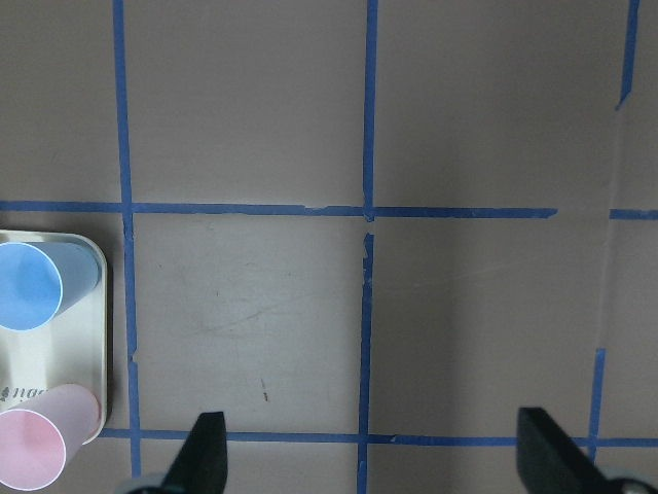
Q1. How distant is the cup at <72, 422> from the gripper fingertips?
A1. ~15.3 in

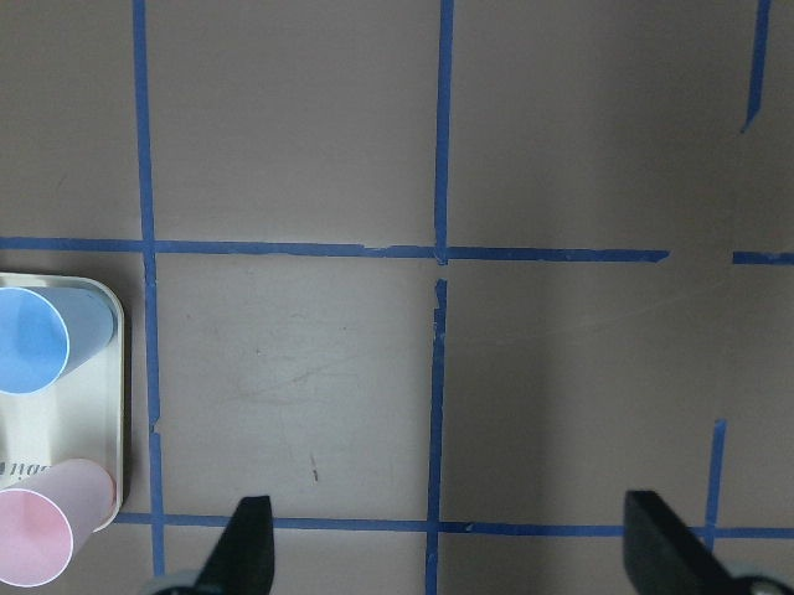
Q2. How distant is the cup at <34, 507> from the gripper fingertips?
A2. ~17.5 in

